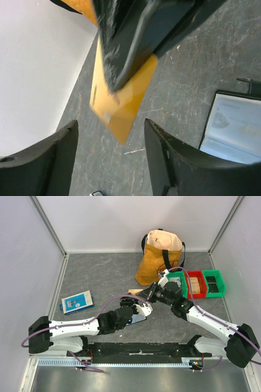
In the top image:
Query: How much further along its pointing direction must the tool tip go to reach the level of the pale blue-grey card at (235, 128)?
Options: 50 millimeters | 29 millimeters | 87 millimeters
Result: 50 millimeters
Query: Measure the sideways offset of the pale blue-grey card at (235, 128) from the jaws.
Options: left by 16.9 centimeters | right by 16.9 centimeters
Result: right by 16.9 centimeters
